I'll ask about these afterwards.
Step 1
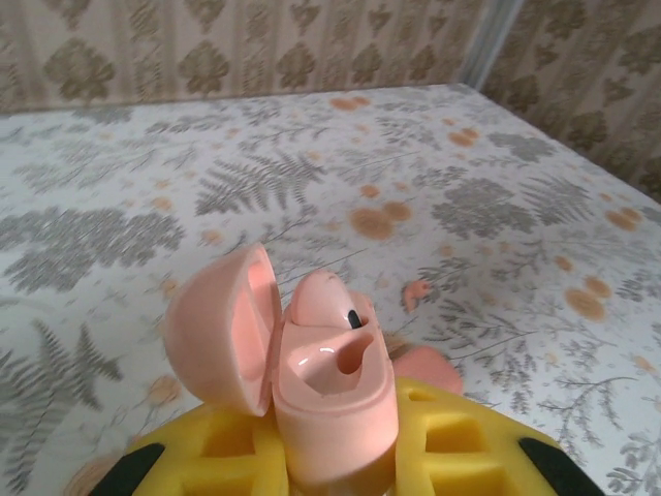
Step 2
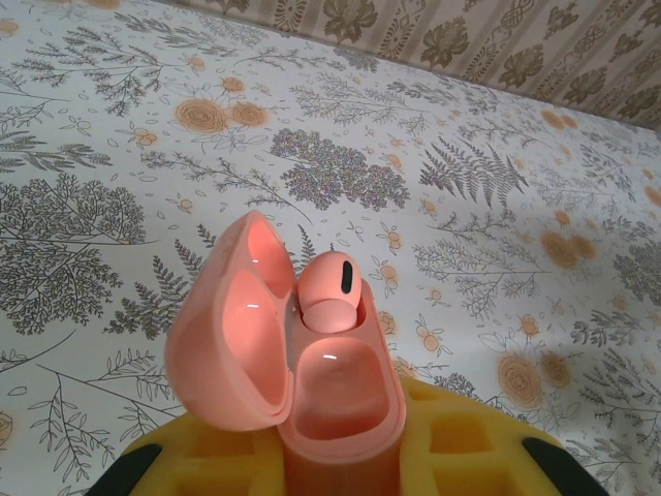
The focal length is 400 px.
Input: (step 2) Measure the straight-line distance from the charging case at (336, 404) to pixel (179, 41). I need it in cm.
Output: Straight line: 40.2 centimeters.
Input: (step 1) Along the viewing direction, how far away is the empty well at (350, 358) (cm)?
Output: Roughly 7.8 centimeters.
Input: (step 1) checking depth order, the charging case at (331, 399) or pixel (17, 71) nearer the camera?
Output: The charging case at (331, 399) is nearer the lens.
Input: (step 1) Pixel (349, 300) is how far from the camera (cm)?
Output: The depth is 8.5 centimeters.
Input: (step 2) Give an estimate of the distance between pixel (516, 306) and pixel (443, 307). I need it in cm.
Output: That's roughly 7.8 centimeters.
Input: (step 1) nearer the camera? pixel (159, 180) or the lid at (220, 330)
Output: The lid at (220, 330).
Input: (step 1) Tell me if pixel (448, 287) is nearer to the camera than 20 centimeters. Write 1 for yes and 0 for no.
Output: 0
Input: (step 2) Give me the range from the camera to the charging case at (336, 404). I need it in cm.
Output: Maybe 7.1 centimeters.
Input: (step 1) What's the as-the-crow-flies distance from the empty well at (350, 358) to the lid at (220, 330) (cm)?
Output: Around 3.0 centimeters.
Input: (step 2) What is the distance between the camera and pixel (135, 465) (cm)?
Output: It's 6.1 centimeters away.
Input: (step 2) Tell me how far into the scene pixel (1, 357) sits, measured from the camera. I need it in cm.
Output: It's about 19.6 centimeters away.
